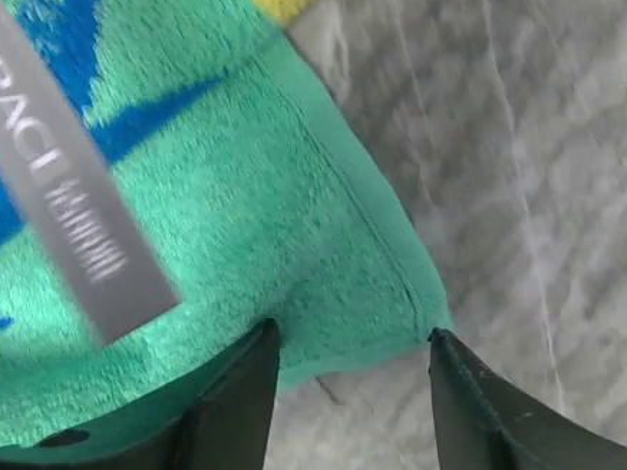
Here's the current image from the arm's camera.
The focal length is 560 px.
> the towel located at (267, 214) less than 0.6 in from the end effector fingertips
No.
